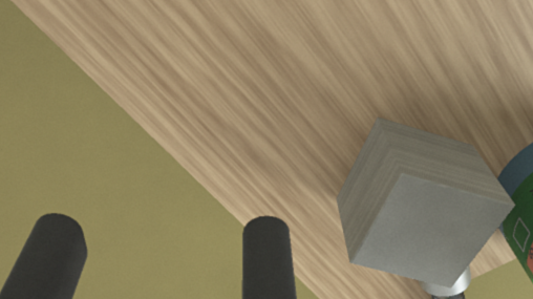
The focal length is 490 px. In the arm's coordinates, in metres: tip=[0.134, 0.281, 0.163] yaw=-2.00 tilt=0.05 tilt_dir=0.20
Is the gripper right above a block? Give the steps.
Block: pixel (419, 204)
Where the gripper would land: (194, 118)
Gap right in the picture ≈ 0.087 m
Gap up in the picture ≈ -0.010 m
Picture right, in the arm's axes = (cos(yaw), sin(yaw)) = (cos(-2.00), sin(-2.00)) = (-0.416, -0.909)
Picture up, in the arm's axes = (-sin(yaw), cos(yaw)) = (0.909, -0.416)
Move = gap right × picture right + gap up × picture up = 0.087 × (-0.416, -0.909) + (-0.010) × (0.909, -0.416) = (-0.045, -0.075) m
New position = tip + move = (0.134, 0.281) + (-0.045, -0.075) = (0.089, 0.206) m
Length of the move = √((-0.045)² + (-0.075)²) = 0.087 m
Lined up (within 0.02 m)? 0.087 ≥ 0.02, so no
